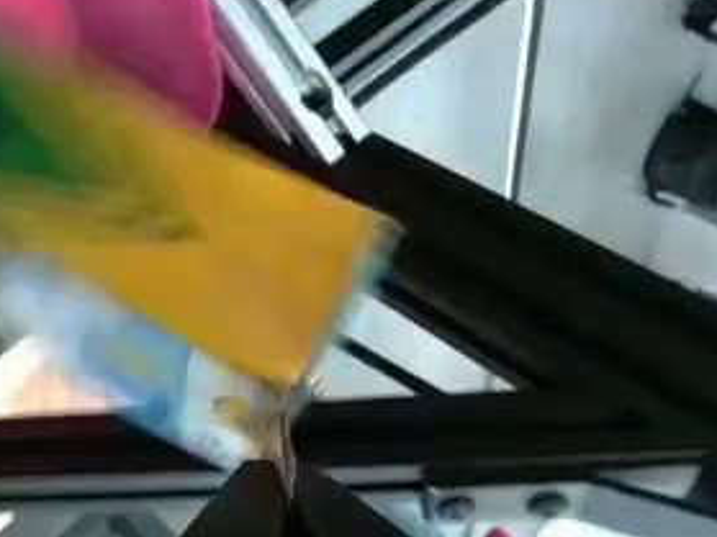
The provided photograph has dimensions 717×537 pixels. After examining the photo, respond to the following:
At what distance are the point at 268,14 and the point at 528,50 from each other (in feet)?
7.61

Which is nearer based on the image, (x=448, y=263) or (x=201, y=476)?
(x=201, y=476)

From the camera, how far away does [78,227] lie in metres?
0.10

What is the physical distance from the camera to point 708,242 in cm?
402.0

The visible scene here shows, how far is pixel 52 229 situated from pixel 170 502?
114mm

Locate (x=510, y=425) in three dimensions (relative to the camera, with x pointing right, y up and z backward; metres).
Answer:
(0.035, -0.037, -0.204)

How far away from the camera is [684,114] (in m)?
3.58

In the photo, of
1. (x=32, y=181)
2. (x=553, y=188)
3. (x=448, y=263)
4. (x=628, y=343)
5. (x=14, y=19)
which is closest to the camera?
(x=32, y=181)

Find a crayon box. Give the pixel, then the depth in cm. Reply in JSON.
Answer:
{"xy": [111, 217], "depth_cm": 10.0}

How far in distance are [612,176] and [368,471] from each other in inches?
133.84

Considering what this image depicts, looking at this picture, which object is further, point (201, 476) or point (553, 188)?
point (553, 188)

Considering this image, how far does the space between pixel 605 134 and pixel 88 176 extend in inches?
127.21

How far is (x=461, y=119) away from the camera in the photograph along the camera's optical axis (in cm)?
238.8

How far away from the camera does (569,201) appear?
10.623ft

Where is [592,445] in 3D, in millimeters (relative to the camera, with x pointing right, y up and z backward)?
(52, -41, -199)

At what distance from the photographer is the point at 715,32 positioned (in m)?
3.10

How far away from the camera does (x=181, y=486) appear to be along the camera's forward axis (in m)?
0.19

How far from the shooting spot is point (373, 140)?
0.881 feet
